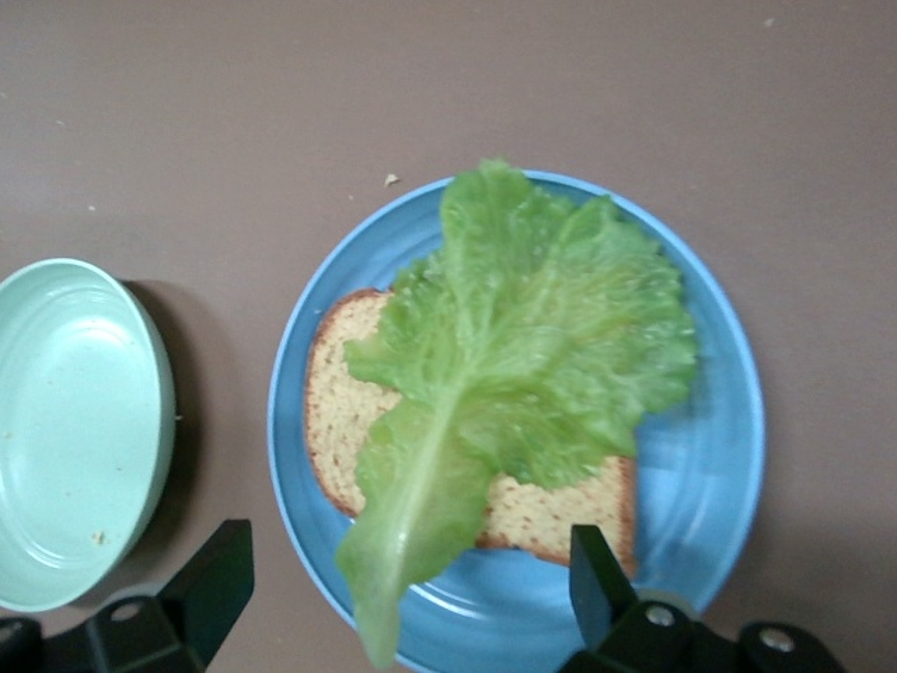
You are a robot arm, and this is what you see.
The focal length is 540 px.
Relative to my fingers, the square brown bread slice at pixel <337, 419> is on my left.
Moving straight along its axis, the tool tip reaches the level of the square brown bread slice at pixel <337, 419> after three inches.
